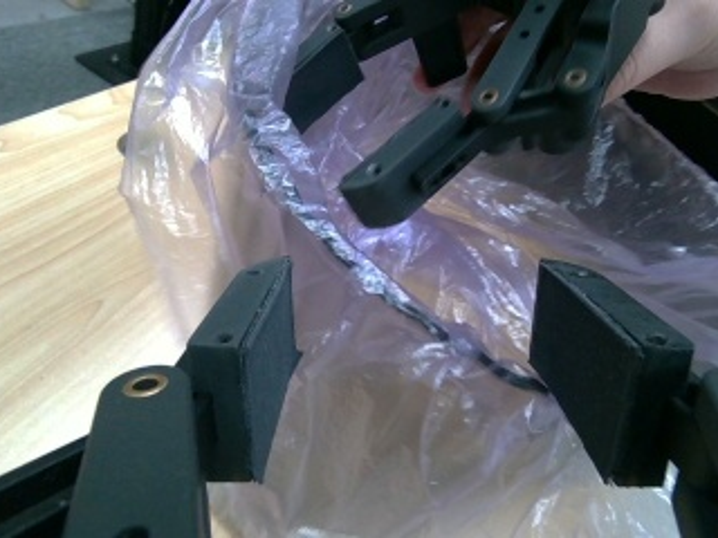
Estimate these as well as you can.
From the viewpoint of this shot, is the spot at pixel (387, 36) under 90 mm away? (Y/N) N
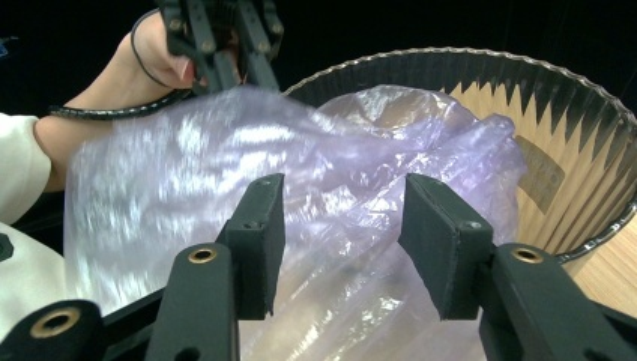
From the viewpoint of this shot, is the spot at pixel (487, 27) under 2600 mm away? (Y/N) Y
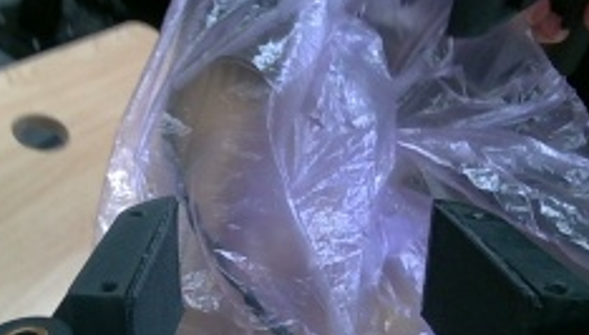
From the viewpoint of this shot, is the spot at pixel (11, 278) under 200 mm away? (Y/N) N
